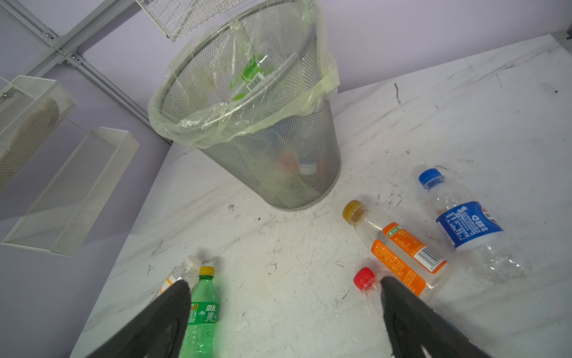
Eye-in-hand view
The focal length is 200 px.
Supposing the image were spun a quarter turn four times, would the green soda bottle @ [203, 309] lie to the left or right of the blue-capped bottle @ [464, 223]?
Left.
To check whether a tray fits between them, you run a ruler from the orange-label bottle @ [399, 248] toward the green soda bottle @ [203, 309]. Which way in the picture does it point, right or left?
Left.
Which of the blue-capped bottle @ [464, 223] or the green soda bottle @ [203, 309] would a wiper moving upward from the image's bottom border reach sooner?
The green soda bottle.
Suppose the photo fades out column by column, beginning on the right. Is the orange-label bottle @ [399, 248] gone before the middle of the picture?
Yes.
